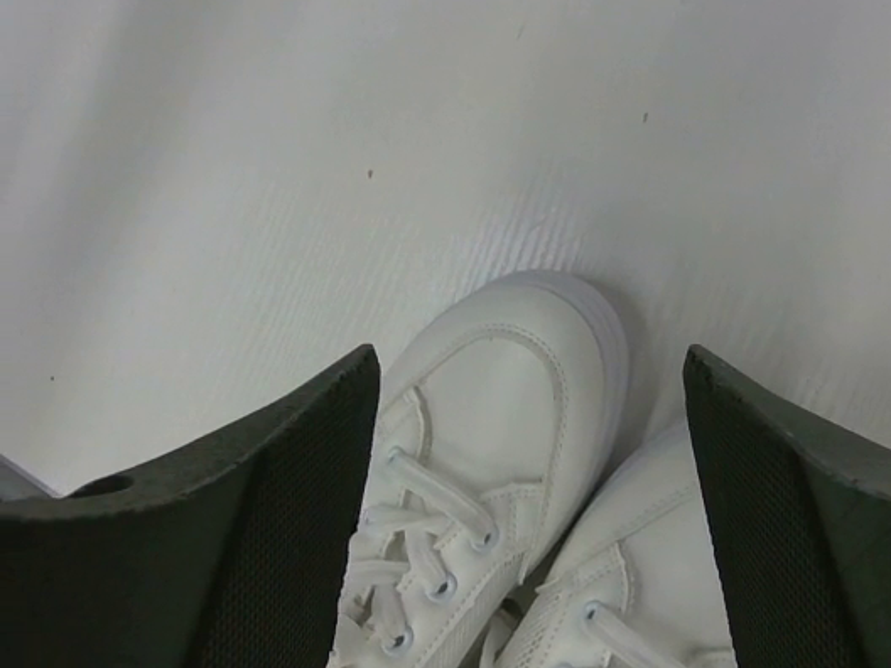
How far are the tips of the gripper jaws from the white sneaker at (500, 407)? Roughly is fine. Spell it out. Seven centimetres
